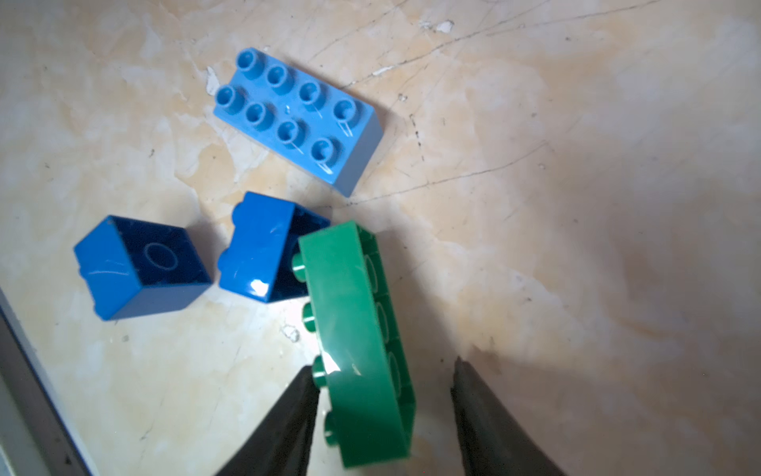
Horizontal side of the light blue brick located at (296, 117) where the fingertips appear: right
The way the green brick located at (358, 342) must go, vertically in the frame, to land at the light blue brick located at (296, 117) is up.
